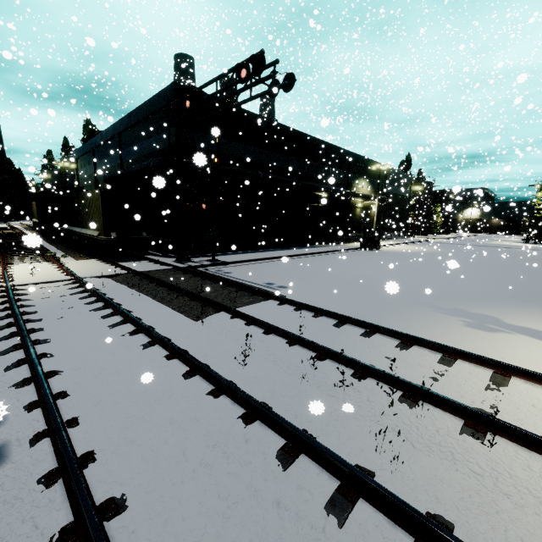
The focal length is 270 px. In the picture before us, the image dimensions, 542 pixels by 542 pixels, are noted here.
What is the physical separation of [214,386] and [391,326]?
555 centimetres

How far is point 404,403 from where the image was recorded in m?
4.29

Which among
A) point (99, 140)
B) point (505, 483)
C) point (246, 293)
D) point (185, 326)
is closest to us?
point (505, 483)

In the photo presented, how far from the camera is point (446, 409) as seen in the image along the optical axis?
409 cm

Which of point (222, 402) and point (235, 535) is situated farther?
point (222, 402)

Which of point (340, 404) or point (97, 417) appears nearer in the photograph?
point (97, 417)

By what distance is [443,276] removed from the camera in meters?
16.0

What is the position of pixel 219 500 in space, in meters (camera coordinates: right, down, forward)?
(-0.52, 2.33, 2.75)

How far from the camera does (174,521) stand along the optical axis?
2529 millimetres

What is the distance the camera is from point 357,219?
36.5 m

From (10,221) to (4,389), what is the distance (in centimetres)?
9407

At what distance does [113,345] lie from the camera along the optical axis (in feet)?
19.6

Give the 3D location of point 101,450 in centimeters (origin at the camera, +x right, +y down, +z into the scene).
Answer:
(-204, 216, 326)

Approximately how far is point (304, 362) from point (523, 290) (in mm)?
13666

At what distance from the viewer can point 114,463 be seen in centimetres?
309

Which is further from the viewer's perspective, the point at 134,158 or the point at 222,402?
the point at 134,158

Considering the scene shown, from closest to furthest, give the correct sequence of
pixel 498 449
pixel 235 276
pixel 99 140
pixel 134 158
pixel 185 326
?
pixel 498 449, pixel 185 326, pixel 235 276, pixel 134 158, pixel 99 140

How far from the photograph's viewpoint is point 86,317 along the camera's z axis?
759 centimetres

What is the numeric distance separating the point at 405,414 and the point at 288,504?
2297 millimetres

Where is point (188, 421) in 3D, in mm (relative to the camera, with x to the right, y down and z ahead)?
(-1161, 2114, 3811)

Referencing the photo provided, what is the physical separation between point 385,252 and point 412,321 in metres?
20.7

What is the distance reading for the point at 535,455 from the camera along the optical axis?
3.34 metres

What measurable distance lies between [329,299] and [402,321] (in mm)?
2850
